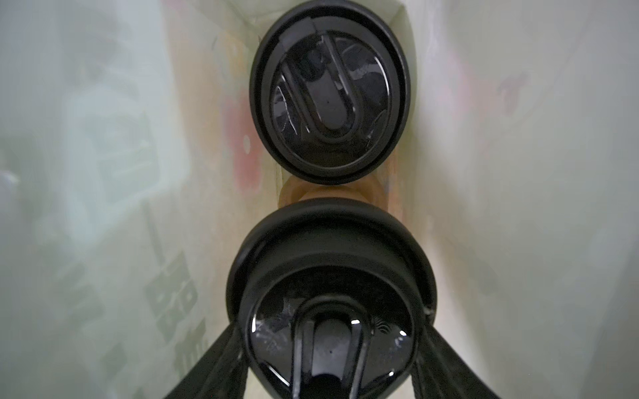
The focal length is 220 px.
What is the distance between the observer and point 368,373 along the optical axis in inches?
3.05

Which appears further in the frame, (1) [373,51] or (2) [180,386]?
(1) [373,51]

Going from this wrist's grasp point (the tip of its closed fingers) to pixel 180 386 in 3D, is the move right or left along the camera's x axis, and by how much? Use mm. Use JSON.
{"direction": "left", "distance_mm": 37}

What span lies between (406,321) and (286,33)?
0.365 feet

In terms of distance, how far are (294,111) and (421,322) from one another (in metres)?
0.092

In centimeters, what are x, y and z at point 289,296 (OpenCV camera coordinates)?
(-1.2, 2.9, 6.9)

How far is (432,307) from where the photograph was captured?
81 mm

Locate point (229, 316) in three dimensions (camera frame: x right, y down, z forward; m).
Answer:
(-0.037, 0.041, 0.082)

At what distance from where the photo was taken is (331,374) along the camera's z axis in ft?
0.243

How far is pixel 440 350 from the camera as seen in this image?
0.215 feet

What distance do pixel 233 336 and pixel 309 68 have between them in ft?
0.327

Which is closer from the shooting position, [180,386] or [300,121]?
[180,386]

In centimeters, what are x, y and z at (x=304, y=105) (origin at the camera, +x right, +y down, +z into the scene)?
(-1.1, -3.8, 10.0)

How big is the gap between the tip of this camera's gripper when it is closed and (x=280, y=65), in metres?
0.105

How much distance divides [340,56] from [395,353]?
0.358 feet

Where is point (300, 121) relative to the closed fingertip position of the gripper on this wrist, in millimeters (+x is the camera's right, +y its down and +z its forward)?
(-12, -83, 10)

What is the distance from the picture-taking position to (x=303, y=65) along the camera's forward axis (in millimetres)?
95

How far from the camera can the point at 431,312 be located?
0.264 ft

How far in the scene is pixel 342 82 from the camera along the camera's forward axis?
9.5 centimetres

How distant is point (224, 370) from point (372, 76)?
113 mm

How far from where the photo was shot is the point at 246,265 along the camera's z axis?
3.12 inches

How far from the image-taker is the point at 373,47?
0.304 feet

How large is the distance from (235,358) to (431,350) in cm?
6.1
